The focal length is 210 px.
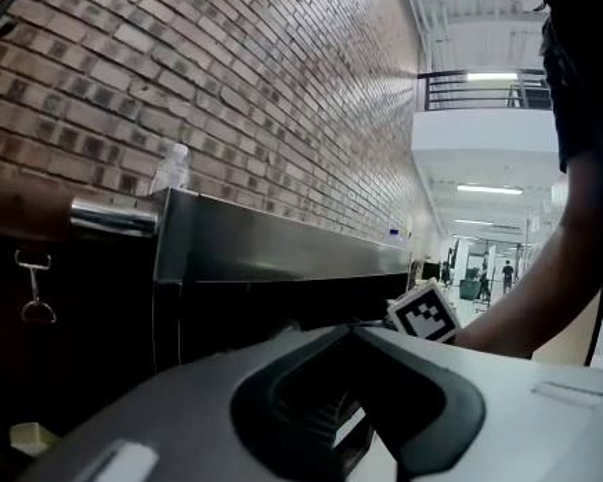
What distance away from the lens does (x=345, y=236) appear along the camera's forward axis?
35.3 centimetres

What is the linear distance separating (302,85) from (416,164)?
2.575 m

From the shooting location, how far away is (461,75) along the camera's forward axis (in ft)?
6.550

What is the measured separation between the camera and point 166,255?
0.168m

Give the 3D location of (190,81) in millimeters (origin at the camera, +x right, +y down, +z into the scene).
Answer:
(-357, -462, 514)

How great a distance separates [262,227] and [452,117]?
3055 millimetres

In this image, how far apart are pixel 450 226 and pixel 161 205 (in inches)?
217.47

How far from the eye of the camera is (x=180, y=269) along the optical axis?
0.178 meters

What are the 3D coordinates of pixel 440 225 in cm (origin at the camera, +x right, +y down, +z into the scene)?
(340.2, -36.8, 439.5)

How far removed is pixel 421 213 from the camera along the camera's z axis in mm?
3261

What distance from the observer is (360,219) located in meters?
1.466

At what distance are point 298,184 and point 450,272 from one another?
4.806 metres

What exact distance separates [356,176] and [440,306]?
4.178 feet

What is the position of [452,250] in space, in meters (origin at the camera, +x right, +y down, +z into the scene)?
(3.505, 0.259, 4.061)

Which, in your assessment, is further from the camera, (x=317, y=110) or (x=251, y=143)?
(x=317, y=110)

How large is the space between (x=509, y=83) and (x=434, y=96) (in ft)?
3.912

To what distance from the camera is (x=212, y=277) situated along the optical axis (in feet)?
0.659

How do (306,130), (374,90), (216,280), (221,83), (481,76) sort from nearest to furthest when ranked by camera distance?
1. (216,280)
2. (221,83)
3. (306,130)
4. (374,90)
5. (481,76)

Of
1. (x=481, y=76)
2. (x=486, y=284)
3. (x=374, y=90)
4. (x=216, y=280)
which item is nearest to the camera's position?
(x=216, y=280)

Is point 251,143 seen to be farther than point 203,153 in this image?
Yes

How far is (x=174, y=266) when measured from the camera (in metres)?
0.174

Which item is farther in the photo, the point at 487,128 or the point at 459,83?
the point at 459,83

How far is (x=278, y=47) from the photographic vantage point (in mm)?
691
